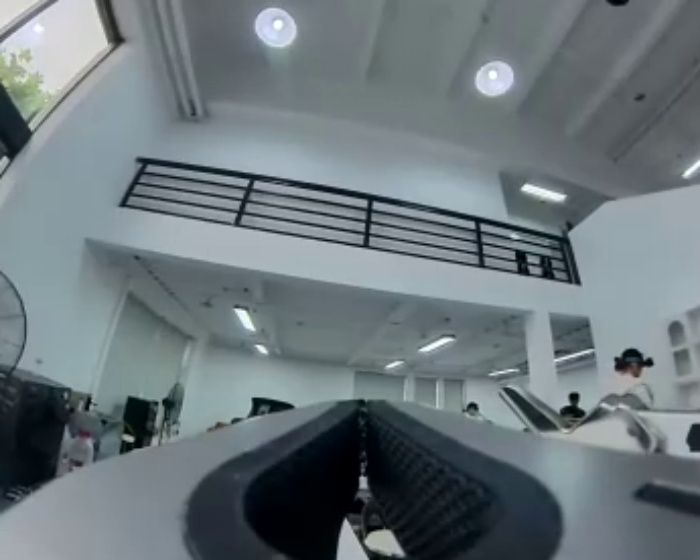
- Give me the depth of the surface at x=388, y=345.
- 18.9 ft.
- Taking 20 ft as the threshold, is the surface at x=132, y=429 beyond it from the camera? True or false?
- False.
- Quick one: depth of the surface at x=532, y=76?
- 12.7 ft.
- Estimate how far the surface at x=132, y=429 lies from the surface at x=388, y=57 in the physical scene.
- 22.9 ft.
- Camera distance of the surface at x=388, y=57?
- 13.4 ft.
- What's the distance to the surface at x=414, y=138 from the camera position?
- 13.5 ft.
